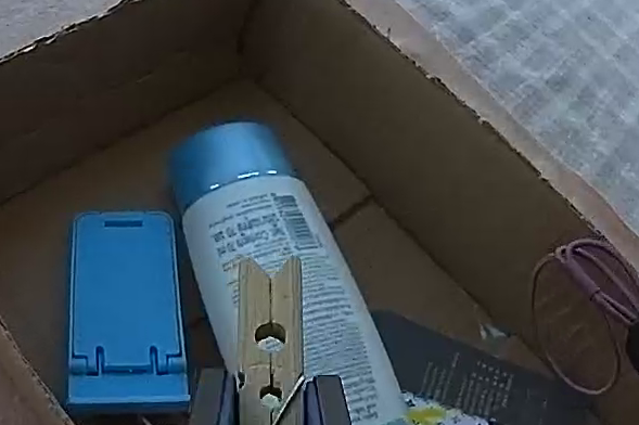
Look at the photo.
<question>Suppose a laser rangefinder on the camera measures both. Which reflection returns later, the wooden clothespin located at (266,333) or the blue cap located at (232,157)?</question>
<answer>the blue cap</answer>
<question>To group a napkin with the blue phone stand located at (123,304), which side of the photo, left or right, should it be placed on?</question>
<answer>left</answer>
